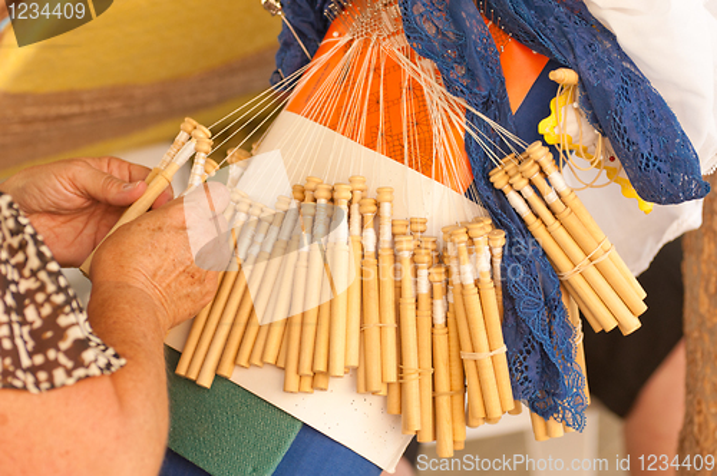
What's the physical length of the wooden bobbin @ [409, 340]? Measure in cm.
~11.5 cm
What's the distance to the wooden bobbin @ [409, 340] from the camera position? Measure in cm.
~37.1 cm
